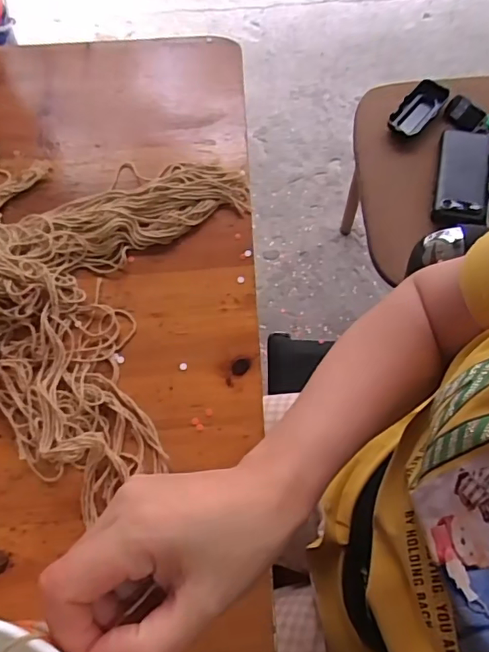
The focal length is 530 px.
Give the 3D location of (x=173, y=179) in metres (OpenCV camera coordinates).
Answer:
(-0.058, -0.118, 0.428)

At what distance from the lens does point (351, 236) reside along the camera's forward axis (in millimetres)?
1206

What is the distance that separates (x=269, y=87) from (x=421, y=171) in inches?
28.97

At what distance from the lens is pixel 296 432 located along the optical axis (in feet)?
0.992

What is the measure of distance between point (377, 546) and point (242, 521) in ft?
0.507

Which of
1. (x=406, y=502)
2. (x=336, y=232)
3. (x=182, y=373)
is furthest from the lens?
(x=336, y=232)

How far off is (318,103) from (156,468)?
1.223 m

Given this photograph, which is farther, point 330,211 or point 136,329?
point 330,211

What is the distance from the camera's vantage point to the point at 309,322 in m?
1.130

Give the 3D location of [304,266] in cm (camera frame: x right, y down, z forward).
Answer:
(13.5, -13.3, 118.6)

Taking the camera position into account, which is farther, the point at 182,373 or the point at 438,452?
the point at 182,373

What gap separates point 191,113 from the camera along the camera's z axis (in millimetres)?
469

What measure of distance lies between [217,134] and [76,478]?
308 millimetres

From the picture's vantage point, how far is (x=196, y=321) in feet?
1.302

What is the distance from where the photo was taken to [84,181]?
448 millimetres

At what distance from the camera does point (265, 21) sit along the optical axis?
143.7 cm

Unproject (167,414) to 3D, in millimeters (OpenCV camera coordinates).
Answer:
(-55, 63, 372)

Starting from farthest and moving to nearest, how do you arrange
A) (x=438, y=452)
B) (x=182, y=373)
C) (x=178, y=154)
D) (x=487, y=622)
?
(x=178, y=154) > (x=182, y=373) > (x=438, y=452) > (x=487, y=622)

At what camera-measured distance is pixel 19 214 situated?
0.436 m

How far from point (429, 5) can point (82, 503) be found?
163.5 centimetres

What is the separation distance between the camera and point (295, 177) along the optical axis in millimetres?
1267

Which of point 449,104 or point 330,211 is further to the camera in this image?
point 330,211

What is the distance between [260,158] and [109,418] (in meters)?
1.049
